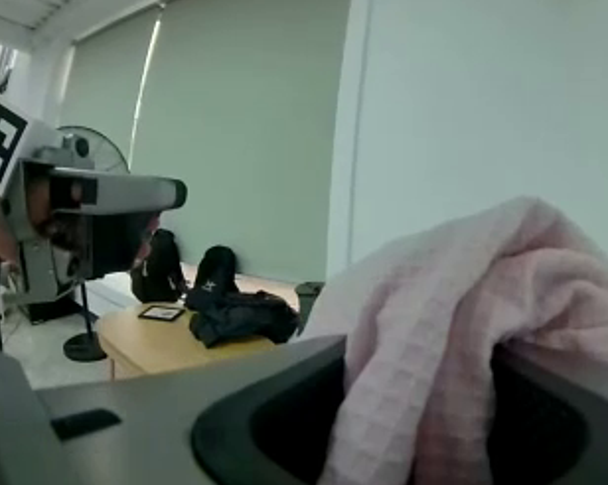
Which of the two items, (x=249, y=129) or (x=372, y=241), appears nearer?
(x=372, y=241)

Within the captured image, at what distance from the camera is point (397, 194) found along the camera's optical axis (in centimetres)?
109.8

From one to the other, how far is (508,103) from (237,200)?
140.7 cm

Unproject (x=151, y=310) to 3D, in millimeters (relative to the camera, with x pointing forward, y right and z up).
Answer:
(1634, -815, -363)

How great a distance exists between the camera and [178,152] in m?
1.874

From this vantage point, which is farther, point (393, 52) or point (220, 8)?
point (220, 8)

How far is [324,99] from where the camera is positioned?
136.6 centimetres

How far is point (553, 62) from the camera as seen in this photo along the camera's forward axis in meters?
0.712

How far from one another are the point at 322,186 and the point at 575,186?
1.106m

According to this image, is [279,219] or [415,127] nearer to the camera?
[415,127]

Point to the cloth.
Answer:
(441,349)

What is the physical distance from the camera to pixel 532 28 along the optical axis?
0.728 meters

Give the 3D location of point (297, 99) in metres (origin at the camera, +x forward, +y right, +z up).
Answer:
(1.439, -0.066, 0.711)

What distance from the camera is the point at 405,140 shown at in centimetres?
105.3

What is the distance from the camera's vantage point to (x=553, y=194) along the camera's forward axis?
31.52 inches

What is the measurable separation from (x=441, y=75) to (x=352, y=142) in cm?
45.0

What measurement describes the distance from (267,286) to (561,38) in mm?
1800

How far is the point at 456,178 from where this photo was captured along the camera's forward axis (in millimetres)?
978
